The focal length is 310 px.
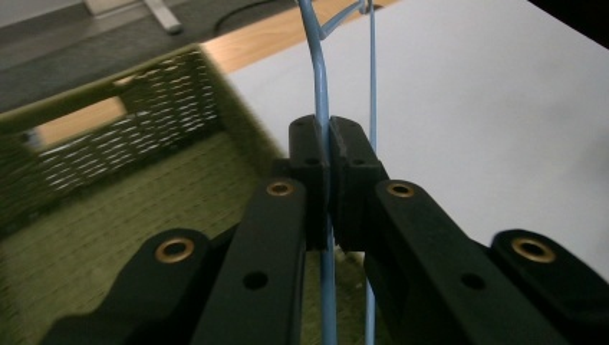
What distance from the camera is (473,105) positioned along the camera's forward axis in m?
0.432

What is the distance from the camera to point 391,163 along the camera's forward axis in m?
0.375

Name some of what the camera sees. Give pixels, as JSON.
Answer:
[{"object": "blue hanger wire", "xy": [321, 92]}]

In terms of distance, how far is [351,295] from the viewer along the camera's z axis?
0.285 meters

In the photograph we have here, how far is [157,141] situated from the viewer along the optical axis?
13.71 inches

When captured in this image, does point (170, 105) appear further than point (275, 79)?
No

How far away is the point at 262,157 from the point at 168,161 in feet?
0.437

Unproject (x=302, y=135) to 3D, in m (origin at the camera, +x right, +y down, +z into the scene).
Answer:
(-0.001, -0.013, 0.106)

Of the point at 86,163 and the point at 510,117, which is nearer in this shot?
the point at 86,163

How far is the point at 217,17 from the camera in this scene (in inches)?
62.12

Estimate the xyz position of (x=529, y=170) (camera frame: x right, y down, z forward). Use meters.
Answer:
(0.281, -0.003, 0.387)

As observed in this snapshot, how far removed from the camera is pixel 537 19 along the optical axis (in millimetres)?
542

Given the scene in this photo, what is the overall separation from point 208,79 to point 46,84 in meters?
1.397

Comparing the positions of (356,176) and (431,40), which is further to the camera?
(431,40)

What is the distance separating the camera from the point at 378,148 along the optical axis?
1.258 ft

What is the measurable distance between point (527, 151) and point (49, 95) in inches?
63.36

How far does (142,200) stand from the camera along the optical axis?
0.329 metres
